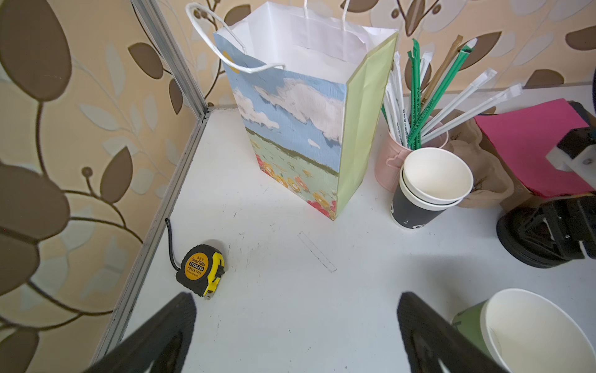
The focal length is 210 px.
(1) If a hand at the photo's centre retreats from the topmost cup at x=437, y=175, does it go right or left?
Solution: Left.
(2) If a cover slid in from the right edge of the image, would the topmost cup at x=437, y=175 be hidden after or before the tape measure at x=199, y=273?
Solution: Before.
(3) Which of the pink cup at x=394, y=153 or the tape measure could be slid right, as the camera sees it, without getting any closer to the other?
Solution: The pink cup.
